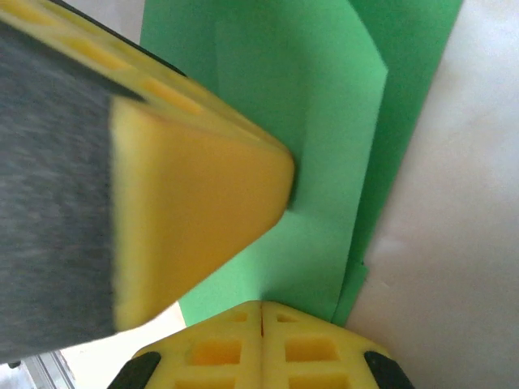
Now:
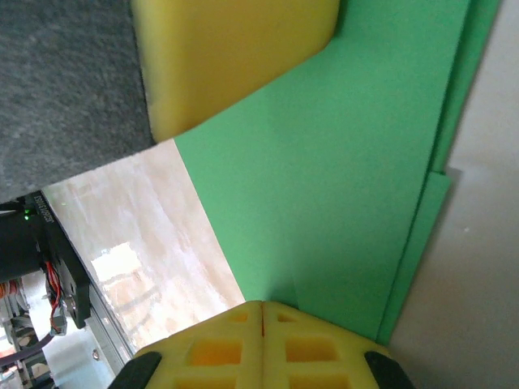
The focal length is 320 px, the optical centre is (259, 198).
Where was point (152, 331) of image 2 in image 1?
[104, 368]
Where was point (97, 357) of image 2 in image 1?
out of view
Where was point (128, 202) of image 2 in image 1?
hidden
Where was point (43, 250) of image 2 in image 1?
out of view
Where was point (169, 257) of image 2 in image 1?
hidden
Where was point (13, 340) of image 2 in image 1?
out of view
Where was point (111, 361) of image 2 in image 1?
out of view
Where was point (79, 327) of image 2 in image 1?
[12, 366]
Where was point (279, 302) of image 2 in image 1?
on the gripper
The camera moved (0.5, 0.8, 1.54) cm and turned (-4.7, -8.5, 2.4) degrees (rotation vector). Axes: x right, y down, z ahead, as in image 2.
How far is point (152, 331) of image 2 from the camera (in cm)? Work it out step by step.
In image 1: (104, 368)
Lens distortion: small
Corrected for the turn = (104, 368) rotated by (4.7, 8.5, -2.4) degrees = (170, 332)
Shift in x = 170 - 152 = 18 px
Pixels from centre = 170 - 259 = -89 px
Depth = (focal length × move right - pixels from centre × move ahead) / shift = (320 × 0.5 - (-89) × 1.54) / 18 = (160 - (-137.06)) / 18 = 297.06 / 18 = 16.5 cm
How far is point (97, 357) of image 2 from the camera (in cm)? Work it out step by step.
In image 1: out of view, so can't triangulate
Depth ≈ 26.9 cm
